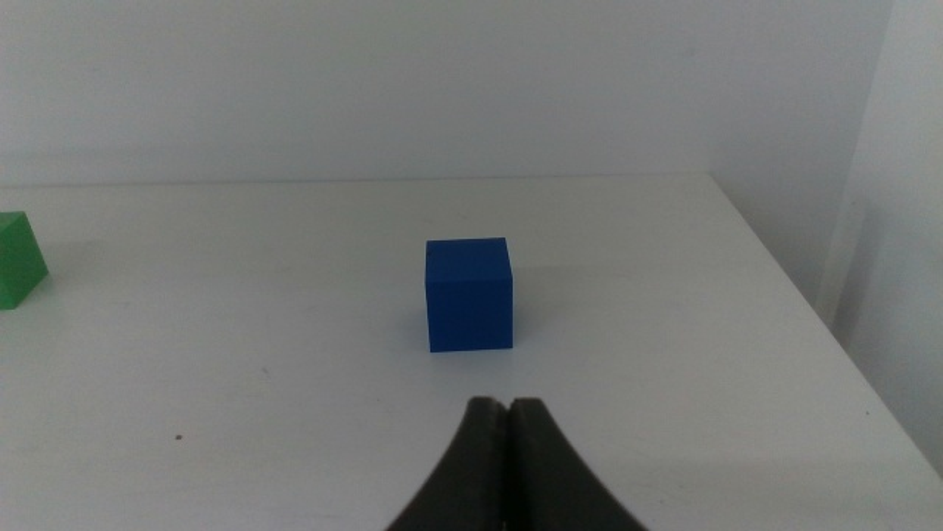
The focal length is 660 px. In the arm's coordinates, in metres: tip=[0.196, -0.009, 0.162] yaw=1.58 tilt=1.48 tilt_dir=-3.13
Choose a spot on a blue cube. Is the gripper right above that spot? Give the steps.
Blue cube: at (469, 282)
Going straight down, the gripper lands: below the picture
Gap right in the picture ~ -0.010 m
Gap up in the picture ~ 0.244 m
Picture right, in the arm's axes = (cos(yaw), sin(yaw)) = (cos(1.58), sin(1.58)) = (-0.009, 1.000)
Picture up, in the arm's axes = (-sin(yaw), cos(yaw)) = (-1.000, -0.009)
Move = gap right * picture right + gap up * picture up = -0.010 * (-0.009, 1.000) + 0.244 * (-1.000, -0.009) = (-0.244, -0.012) m
New position = tip + move = (0.196, -0.009) + (-0.244, -0.012) = (-0.048, -0.021) m
Length of the move = sqrt((-0.244)**2 + (-0.012)**2) = 0.244 m
Lined up (within 0.02 m)? 0.244 >= 0.02, so no
